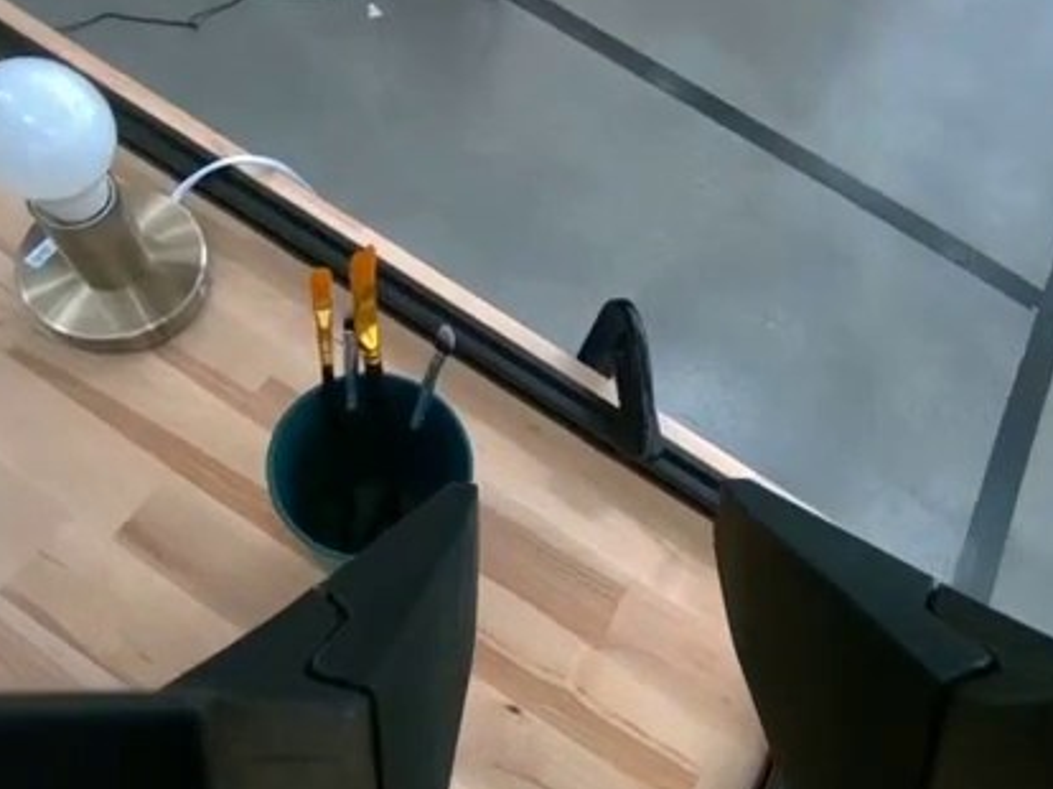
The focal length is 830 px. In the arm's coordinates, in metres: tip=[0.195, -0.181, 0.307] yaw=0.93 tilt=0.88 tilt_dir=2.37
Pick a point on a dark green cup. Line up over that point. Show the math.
Dark green cup: at (354, 469)
Spot straight below the gripper: (453, 734)
Offset right in the picture ≈ -0.052 m
Offset up in the picture ≈ 0.098 m
Picture right, in the arm's axes = (cos(yaw), sin(yaw)) = (cos(0.93), sin(0.93)) = (0.598, 0.802)
Picture up, in the arm's axes = (-sin(yaw), cos(yaw)) = (-0.802, 0.598)
Move = offset right * picture right + offset up * picture up = -0.052 * (0.598, 0.802) + 0.098 * (-0.802, 0.598) = (-0.110, 0.017) m
Goal = tip + move = (0.195, -0.181) + (-0.110, 0.017) = (0.085, -0.164) m
Distance to move = sqrt((-0.110)^2 + 0.017^2) = 0.111 m
Lined up already (within 0.02 m)? 0.111 >= 0.02, so no
